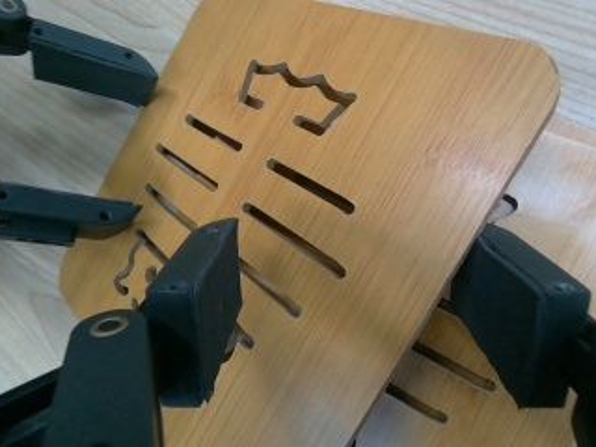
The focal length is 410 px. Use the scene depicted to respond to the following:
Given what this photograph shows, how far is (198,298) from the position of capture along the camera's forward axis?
69 millimetres

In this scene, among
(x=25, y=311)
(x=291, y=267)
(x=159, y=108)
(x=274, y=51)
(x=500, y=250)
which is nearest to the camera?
(x=500, y=250)

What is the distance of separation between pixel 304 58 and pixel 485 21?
6.2 cm

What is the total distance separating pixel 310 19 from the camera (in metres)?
0.125

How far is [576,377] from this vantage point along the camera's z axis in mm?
66

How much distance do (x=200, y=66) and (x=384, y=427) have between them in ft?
0.439

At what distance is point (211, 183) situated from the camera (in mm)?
132

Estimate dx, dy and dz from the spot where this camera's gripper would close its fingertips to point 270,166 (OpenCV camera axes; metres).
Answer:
(-0.021, -0.025, 0.004)

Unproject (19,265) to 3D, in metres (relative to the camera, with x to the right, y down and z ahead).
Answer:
(-0.127, 0.019, 0.188)

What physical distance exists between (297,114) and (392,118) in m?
0.030

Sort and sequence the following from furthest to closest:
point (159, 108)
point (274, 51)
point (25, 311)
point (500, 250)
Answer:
1. point (25, 311)
2. point (159, 108)
3. point (274, 51)
4. point (500, 250)

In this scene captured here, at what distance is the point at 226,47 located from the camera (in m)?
0.138

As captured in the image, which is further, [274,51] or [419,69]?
[274,51]

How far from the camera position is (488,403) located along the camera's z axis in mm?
110

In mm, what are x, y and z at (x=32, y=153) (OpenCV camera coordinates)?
(-124, -33, 193)

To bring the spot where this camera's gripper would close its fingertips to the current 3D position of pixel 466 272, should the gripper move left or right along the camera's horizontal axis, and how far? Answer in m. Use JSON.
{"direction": "right", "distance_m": 0.025}

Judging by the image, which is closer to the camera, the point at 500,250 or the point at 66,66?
the point at 500,250

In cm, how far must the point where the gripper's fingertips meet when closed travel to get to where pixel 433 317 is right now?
3.3

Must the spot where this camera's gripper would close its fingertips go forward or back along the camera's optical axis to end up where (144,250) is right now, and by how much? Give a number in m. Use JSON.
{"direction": "forward", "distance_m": 0.030}

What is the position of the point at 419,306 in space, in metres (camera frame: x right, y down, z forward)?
(0.026, 0.018, 0.085)

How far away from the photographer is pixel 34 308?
0.182 metres

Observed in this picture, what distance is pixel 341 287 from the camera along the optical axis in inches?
3.69

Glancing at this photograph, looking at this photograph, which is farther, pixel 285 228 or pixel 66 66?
pixel 66 66

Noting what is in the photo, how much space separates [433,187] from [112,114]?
0.486ft

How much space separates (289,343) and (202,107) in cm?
8.5

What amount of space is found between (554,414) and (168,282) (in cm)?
8.9

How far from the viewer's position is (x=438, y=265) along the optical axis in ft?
0.278
